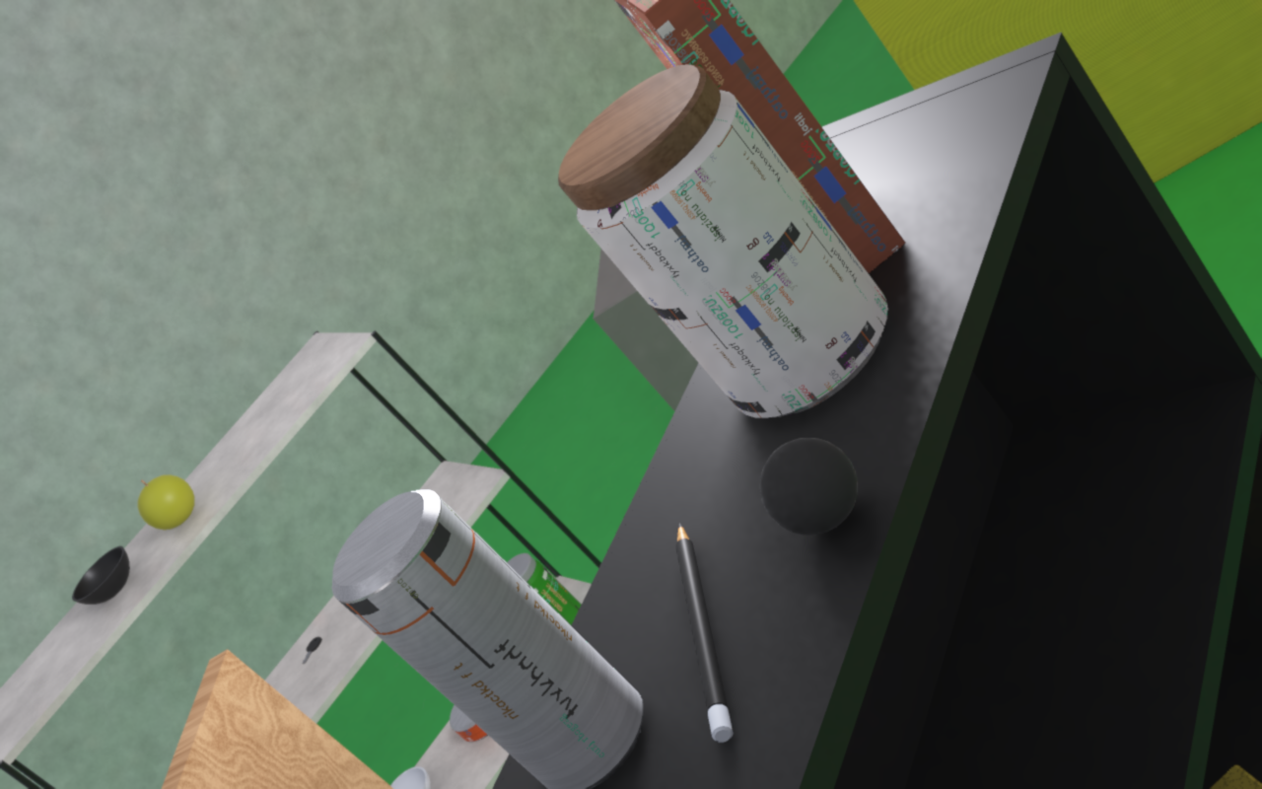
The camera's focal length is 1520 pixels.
Please give distance of the jar at 724,243 from the surface at 938,273. I need it in centimeters. Use a full sentence. Answer: Between the jar at 724,243 and the surface at 938,273, the distance is 12.3 centimetres.
Please give distance of the can at 487,641 from the surface at 1212,780. I need it in centimeters. Use a full sentence. Answer: Between the can at 487,641 and the surface at 1212,780, the distance is 67.0 centimetres.
Please give distance of the surface at 855,153 from the surface at 647,235. I need it in centimeters. Use a full sentence. Answer: Between the surface at 855,153 and the surface at 647,235, the distance is 25.4 centimetres.
Please give distance of the surface at 648,107 from the surface at 259,352. I need it in centimeters. Use a full sentence. Answer: Between the surface at 648,107 and the surface at 259,352, the distance is 335.1 centimetres.
what depth is the surface at 647,235 at
I need it in centimeters. Use a full sentence. Answer: The z-distance from the camera to the surface at 647,235 is 64.9 centimetres.
Range to the jar at 724,243 (centimeters)? Use a full sentence. Answer: Measured from the camera, the jar at 724,243 is 65.1 centimetres away.
I need to know: is the can at 487,641 over 100 centimetres from the camera? (yes/no) Answer: No
